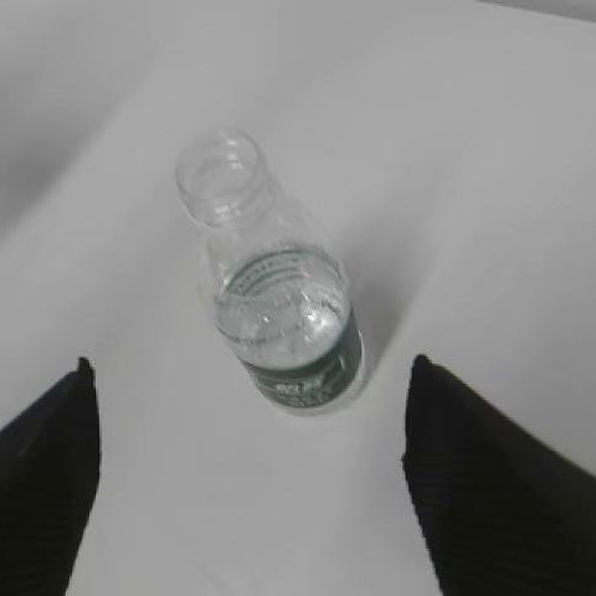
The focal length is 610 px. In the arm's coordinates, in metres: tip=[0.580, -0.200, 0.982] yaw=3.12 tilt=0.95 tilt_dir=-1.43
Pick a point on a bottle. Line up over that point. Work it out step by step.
Bottle: pixel (272, 284)
Spot straight below the gripper: (335, 528)
Error right in the image ≈ -0.011 m
Error up in the image ≈ 0.080 m
Image right, in the arm's axes = (cos(yaw), sin(yaw)) = (cos(3.12), sin(3.12)) = (-1.000, 0.022)
Image up, in the arm's axes = (-sin(yaw), cos(yaw)) = (-0.022, -1.000)
Move = error right × image right + error up × image up = -0.011 × (-1.000, 0.022) + 0.080 × (-0.022, -1.000) = (0.009, -0.080) m
Target = tip + move = (0.580, -0.200) + (0.009, -0.080) = (0.589, -0.280) m
Length of the move = √(0.009² + (-0.080)²) = 0.081 m
Already lined up (within 0.02 m)? 0.081 ≥ 0.02, so no
